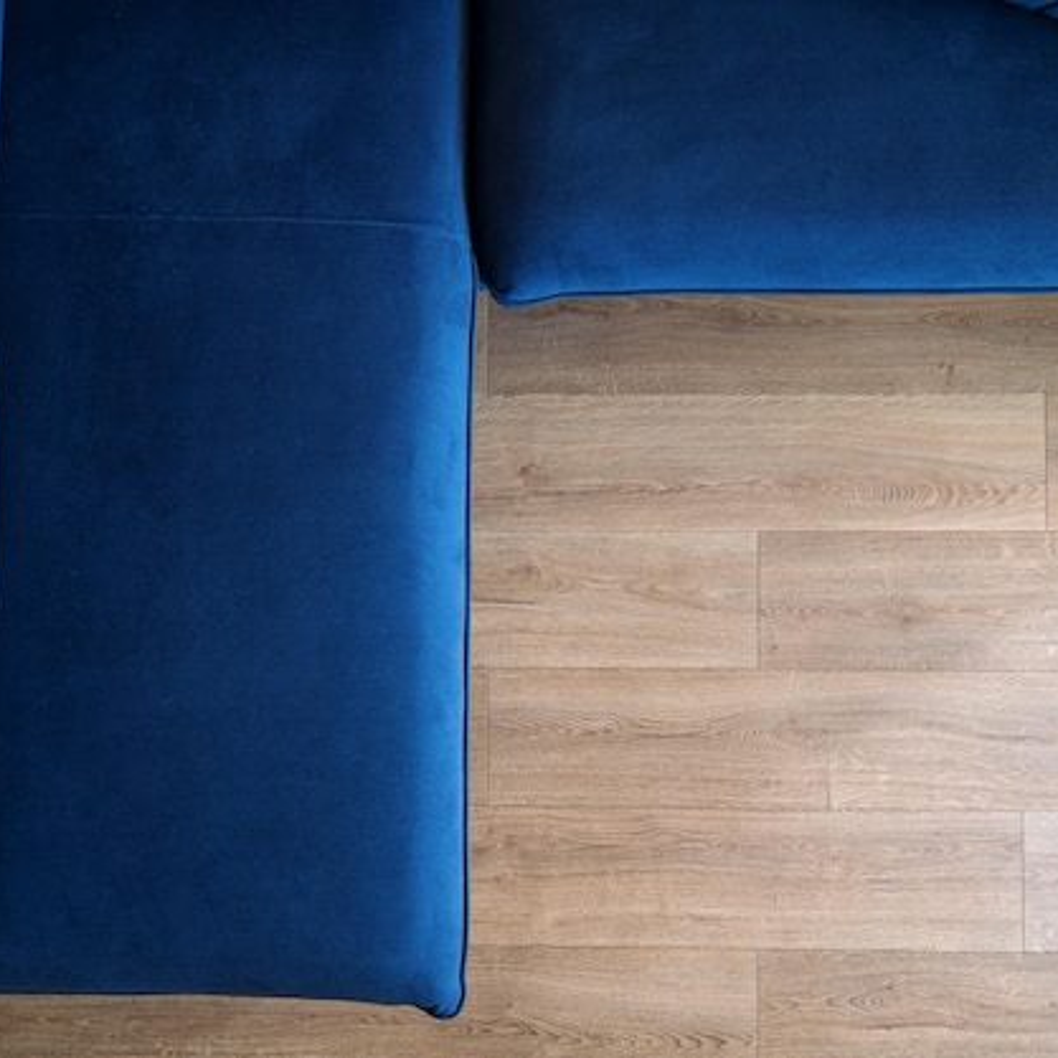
### is the wooden floor plank at (759, 465) over 0.38 feet wide
Reply YES or NO.
YES

### How much distance separates the camera from the wooden floor plank at (759, 465), in feet?
10

